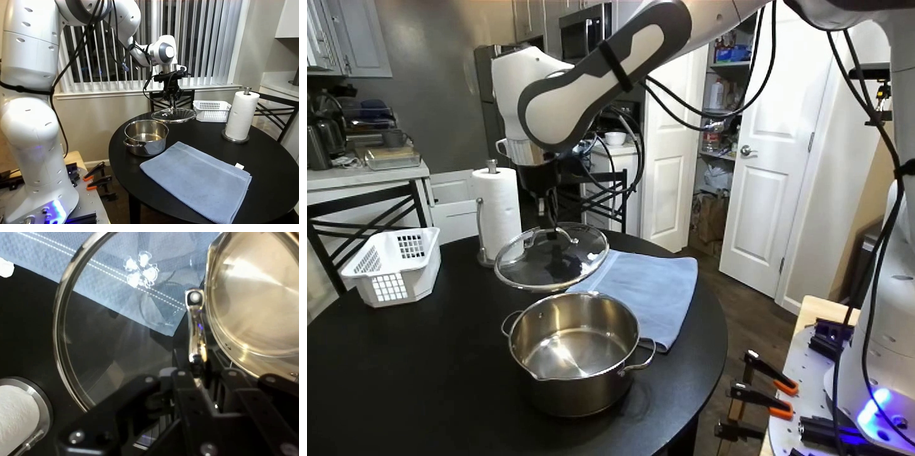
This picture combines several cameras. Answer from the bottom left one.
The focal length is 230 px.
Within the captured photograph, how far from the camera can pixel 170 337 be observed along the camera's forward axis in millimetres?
414

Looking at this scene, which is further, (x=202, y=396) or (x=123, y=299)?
(x=123, y=299)

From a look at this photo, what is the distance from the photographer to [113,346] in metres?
0.44

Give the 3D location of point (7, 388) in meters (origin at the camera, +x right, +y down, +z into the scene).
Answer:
(-0.299, 0.094, 0.489)

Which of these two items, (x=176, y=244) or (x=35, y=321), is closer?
(x=176, y=244)

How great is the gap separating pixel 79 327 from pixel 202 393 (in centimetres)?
38.3

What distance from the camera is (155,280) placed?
0.39 metres

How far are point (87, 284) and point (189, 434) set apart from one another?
0.39 metres

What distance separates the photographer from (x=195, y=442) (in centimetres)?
7.2

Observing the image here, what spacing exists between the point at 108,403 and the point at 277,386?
0.08 meters

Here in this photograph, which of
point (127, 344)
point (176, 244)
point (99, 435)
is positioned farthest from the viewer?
point (127, 344)

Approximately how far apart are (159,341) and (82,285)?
173mm

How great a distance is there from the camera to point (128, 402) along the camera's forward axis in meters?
0.10

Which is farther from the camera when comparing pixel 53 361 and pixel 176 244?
pixel 53 361

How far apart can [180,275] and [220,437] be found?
343 mm

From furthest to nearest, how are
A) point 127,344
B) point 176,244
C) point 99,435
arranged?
point 127,344 → point 176,244 → point 99,435

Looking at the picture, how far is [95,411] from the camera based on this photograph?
9.7 centimetres

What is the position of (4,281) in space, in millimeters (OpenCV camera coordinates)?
(-283, -122, 453)

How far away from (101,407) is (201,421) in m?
0.04

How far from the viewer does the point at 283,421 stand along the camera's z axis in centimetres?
8.2

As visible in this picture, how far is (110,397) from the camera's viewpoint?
0.349 ft

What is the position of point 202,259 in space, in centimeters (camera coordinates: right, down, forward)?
(8.7, -13.7, 37.0)

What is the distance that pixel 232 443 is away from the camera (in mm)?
81
